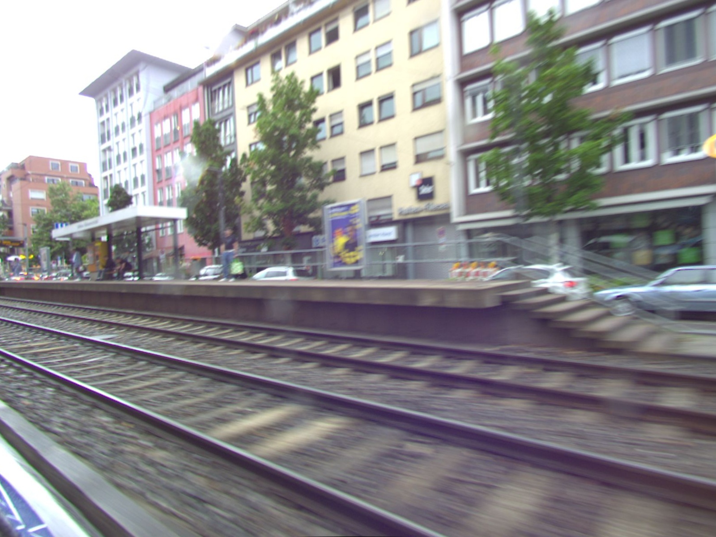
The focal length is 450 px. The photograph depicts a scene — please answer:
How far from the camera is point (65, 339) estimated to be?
10.1 meters

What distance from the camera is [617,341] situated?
6.68 m

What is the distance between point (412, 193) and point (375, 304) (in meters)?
14.4

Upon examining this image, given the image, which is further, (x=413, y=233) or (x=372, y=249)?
(x=413, y=233)

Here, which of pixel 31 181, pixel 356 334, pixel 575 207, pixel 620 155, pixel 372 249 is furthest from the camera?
pixel 31 181

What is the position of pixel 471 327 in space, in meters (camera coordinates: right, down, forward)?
(2.17, 1.09, 8.52)

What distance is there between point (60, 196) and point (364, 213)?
6938cm

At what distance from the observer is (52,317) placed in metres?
15.2

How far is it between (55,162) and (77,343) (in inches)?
3310

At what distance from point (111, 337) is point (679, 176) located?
18.5 m

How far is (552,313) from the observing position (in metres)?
7.30

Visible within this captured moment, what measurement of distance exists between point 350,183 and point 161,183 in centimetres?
2324

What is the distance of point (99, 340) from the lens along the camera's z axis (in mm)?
9110

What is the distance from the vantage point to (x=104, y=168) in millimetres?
49011

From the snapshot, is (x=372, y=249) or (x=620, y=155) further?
(x=620, y=155)

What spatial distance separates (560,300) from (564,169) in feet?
27.0

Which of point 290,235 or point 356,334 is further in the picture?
point 290,235

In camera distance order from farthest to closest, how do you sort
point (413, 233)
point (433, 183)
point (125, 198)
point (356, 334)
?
point (125, 198) → point (413, 233) → point (433, 183) → point (356, 334)

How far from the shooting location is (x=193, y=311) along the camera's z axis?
49.7ft

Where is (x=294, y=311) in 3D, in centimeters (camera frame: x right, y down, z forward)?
(-166, 111, 1179)

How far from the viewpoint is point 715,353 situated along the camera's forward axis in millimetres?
5961

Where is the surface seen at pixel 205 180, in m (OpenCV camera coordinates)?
(-9.68, -5.41, 28.21)

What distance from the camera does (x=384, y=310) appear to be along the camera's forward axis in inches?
389
